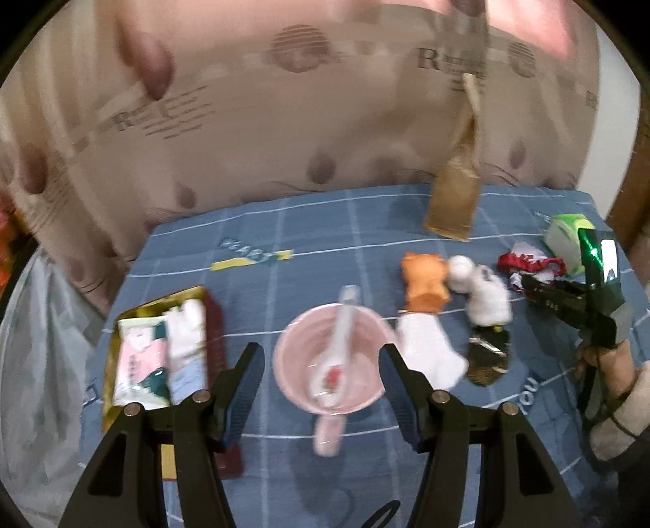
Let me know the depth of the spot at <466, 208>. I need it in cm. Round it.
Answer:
30 cm
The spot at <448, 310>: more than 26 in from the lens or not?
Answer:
no
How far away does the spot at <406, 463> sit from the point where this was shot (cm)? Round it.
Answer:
18 cm
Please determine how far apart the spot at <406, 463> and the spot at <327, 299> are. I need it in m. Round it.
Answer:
0.22 m
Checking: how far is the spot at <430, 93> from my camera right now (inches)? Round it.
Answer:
12 in
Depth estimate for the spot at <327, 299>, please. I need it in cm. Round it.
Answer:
32 cm
